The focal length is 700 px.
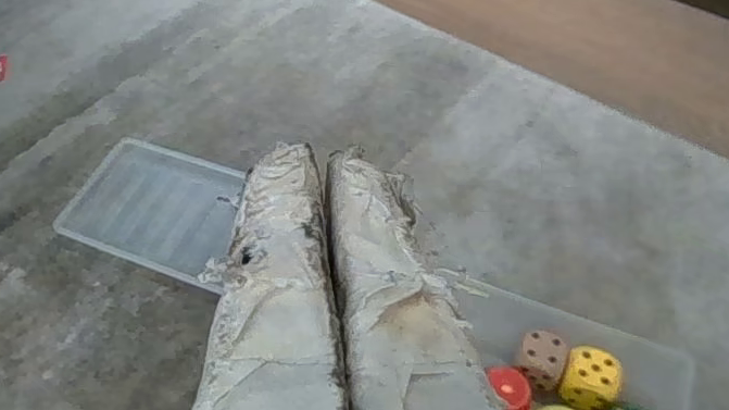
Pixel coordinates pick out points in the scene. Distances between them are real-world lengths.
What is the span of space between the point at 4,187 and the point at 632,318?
32.79 inches

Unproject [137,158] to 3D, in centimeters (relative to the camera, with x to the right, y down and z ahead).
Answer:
(-32.9, -6.7, 96.8)

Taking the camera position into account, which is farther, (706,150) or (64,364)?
(706,150)

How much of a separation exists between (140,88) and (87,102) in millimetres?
86

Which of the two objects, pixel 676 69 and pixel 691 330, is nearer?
pixel 691 330

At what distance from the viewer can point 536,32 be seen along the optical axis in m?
1.199

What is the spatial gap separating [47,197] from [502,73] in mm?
708

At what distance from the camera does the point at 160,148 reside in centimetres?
97.9

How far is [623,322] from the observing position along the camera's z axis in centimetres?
84.9

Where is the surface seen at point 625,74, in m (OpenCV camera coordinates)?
(0.390, -0.199, 1.137)

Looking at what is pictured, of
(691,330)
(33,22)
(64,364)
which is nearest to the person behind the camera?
(64,364)

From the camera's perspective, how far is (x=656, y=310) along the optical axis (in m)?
0.863

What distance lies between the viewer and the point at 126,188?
0.932m

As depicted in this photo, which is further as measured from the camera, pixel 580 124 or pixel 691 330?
pixel 580 124

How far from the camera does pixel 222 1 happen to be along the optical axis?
48.13 inches

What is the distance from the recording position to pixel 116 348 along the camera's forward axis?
78.2 cm

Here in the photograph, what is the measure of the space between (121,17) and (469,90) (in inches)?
24.04

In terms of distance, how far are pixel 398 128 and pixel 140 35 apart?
0.479 m

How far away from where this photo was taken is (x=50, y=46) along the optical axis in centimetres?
112.7

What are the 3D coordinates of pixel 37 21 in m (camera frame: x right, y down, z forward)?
(-0.583, -0.328, 1.170)

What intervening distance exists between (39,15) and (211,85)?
38.6 centimetres

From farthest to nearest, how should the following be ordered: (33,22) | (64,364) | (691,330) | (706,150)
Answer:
(33,22), (706,150), (691,330), (64,364)

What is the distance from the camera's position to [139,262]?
0.857 meters
